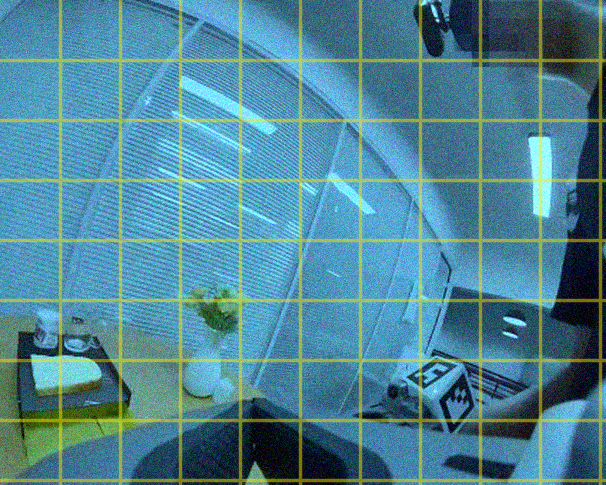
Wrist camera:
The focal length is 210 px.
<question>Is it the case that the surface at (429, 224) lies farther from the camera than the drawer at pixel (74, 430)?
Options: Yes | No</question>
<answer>Yes</answer>
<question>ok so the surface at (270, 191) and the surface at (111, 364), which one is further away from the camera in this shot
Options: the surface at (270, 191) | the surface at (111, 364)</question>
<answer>the surface at (270, 191)</answer>
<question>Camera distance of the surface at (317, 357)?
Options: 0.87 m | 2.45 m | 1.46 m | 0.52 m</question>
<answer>1.46 m</answer>
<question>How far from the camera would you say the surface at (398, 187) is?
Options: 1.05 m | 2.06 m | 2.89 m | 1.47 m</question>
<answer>2.06 m</answer>
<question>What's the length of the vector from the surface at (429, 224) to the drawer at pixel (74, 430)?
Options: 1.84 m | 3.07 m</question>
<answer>3.07 m</answer>
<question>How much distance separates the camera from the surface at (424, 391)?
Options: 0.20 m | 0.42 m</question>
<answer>0.20 m</answer>
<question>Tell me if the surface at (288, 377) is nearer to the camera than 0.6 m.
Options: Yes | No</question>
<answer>No</answer>
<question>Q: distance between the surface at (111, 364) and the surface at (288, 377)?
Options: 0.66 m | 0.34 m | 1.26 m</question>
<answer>1.26 m</answer>
